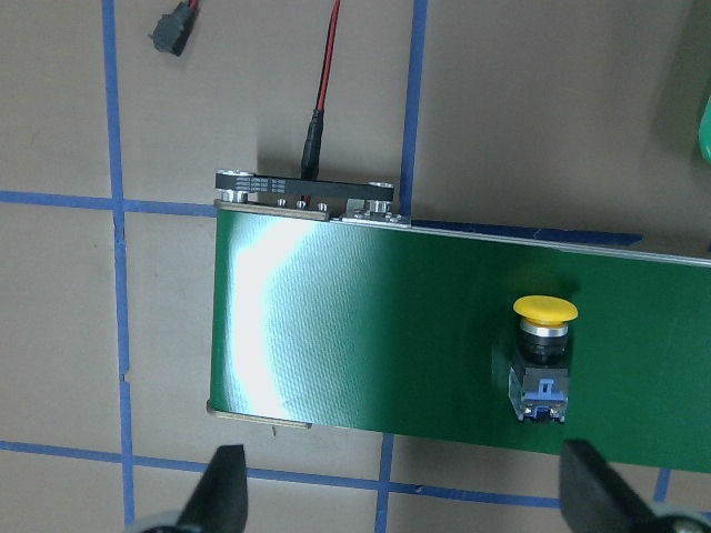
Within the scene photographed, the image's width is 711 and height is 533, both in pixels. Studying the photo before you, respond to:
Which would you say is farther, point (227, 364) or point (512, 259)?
point (227, 364)

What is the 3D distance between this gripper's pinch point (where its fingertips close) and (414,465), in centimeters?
32.4

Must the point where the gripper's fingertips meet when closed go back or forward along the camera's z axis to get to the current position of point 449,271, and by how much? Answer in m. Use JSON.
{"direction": "forward", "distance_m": 0.183}

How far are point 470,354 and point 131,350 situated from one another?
0.30m

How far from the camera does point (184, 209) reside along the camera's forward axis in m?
0.42

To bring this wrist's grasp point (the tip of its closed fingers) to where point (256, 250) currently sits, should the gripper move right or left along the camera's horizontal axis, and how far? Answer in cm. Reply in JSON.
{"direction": "left", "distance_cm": 8.2}

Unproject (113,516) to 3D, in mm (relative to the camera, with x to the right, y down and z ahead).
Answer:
(-237, 241, 497)

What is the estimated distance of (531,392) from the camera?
1.060 ft

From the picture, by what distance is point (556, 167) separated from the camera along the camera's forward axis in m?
0.40

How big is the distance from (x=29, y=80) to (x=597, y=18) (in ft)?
1.44

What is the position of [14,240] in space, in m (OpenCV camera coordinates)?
(-0.296, -0.024, 0.443)

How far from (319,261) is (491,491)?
0.27 metres

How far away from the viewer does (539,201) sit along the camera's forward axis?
401mm

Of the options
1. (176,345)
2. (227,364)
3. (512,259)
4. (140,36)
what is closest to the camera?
(512,259)

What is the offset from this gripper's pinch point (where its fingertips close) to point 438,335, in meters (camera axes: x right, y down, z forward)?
(0.042, -0.011, 0.193)

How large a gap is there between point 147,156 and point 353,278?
20.6cm

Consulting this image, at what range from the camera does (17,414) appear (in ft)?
1.58

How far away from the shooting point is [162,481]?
19.06 inches

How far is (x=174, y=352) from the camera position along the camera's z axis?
45.4 cm

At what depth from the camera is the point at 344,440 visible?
0.46m

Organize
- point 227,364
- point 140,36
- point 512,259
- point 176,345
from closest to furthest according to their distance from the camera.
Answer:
1. point 512,259
2. point 227,364
3. point 140,36
4. point 176,345

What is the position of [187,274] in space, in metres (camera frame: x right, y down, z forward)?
(-0.145, 0.005, 0.437)

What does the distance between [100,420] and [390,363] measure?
0.29 m

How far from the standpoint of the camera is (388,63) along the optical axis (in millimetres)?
388

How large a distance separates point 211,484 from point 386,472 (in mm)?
370

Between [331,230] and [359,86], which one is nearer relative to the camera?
[331,230]

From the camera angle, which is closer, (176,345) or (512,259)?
(512,259)
